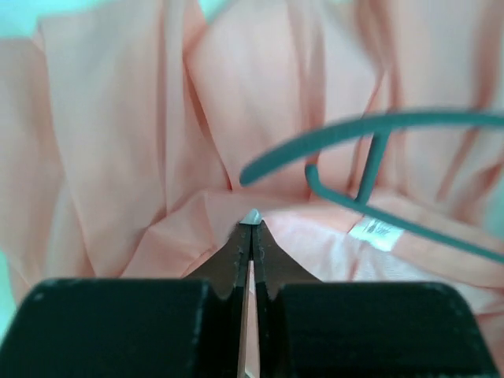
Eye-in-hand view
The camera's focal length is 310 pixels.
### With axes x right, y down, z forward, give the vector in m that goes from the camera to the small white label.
(0.112, 0.041, 0.261)

